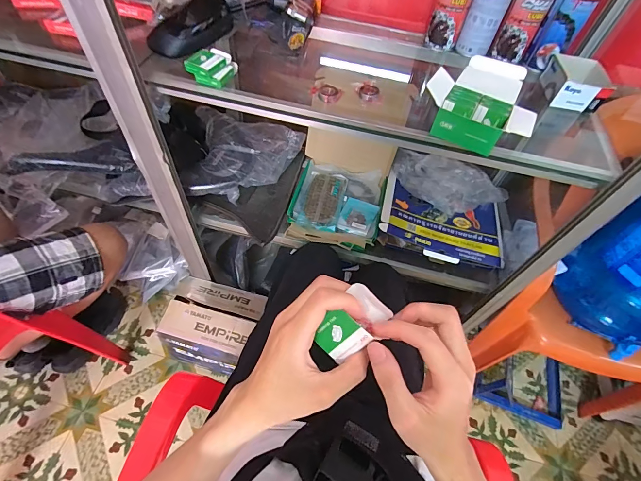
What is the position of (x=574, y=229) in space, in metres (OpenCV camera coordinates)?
(0.404, -0.018, 0.537)

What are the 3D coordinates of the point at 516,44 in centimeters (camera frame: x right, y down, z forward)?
(36.9, -36.8, 63.6)

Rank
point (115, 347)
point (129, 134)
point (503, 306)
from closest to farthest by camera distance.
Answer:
point (129, 134) → point (503, 306) → point (115, 347)

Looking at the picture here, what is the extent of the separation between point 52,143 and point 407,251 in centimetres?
90.8

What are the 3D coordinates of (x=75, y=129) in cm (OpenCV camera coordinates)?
(-63.1, -28.5, 86.8)

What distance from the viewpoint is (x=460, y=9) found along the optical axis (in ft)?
2.01

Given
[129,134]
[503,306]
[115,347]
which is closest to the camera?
[129,134]

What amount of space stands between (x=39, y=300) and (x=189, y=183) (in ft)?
1.22

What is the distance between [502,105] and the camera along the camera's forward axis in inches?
19.62

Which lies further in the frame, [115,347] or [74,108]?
[115,347]

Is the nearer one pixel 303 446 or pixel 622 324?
pixel 303 446

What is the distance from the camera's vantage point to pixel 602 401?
1.00 meters

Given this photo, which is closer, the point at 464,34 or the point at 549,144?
the point at 464,34

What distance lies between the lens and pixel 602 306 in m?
0.73

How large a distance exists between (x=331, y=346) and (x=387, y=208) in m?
0.58

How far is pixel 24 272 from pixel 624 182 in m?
1.00

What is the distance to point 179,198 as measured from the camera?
0.73m

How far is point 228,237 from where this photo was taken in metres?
1.18

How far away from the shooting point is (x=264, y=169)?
0.86m

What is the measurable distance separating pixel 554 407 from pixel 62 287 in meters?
1.38

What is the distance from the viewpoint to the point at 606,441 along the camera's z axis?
1020 mm

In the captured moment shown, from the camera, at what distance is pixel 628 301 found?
698mm

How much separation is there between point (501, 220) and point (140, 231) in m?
1.07
